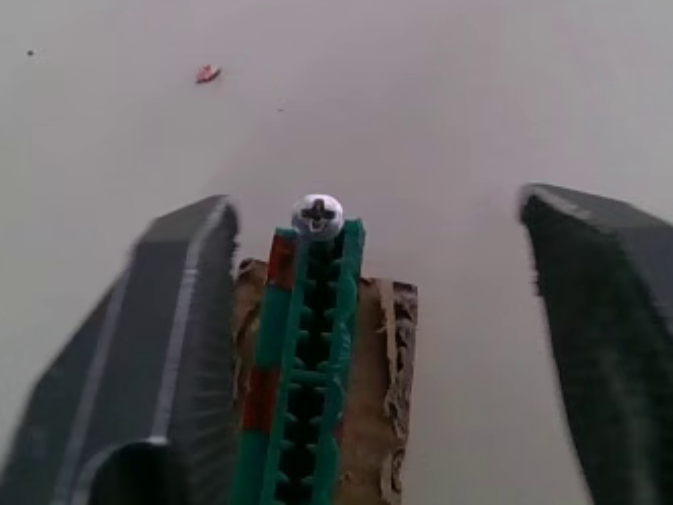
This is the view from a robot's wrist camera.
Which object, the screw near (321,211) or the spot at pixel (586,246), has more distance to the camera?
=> the screw near (321,211)
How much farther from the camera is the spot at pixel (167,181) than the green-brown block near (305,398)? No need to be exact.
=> 2 centimetres
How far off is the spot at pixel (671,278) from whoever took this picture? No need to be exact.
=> 7 centimetres
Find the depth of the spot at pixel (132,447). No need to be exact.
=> 6 centimetres
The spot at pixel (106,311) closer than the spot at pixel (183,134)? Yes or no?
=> yes
